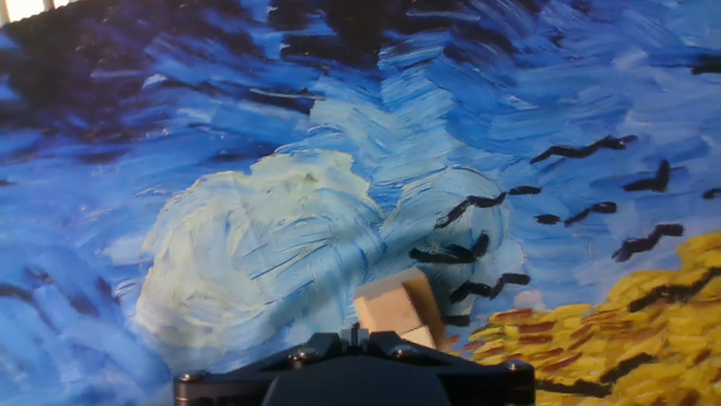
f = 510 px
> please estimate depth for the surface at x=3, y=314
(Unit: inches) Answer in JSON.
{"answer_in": 11.8}
